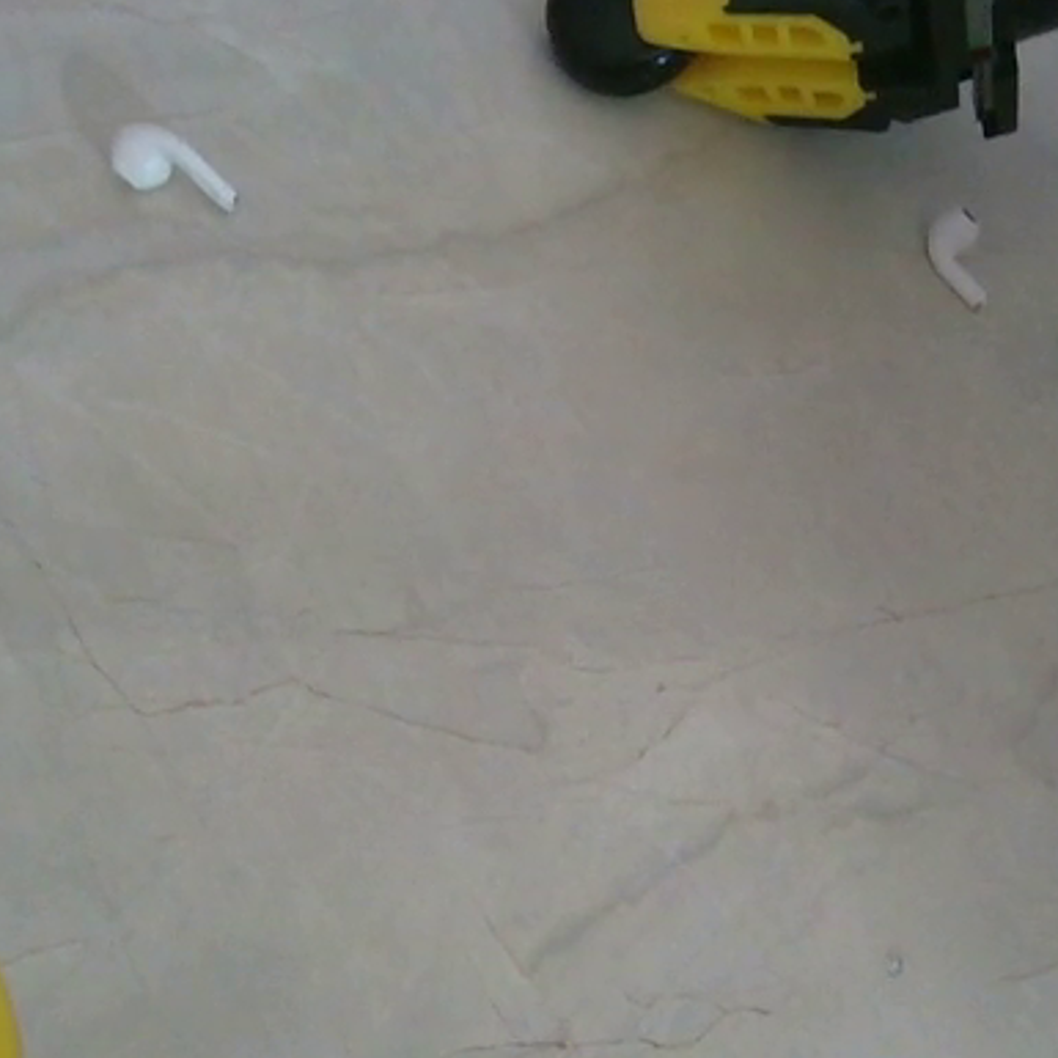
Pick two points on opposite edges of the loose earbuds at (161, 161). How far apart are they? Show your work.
True span ≈ 2.8 cm
Edge pixels: (110, 149), (217, 174)
Apparent span = sqrt((217 - 110)^2 + (174 - 149)^2) = 110 px
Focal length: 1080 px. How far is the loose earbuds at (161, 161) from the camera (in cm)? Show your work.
Distance = focal length * true span / apparent span = 1080 * 2.8 / 110 = 27.5 cm
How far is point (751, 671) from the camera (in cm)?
28.5
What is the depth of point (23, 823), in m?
0.227
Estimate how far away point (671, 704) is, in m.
0.276
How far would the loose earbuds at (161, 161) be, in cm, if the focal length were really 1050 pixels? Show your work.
Distance = focal length * true span / apparent span = 1050 * 2.8 / 110 = 26.7 cm
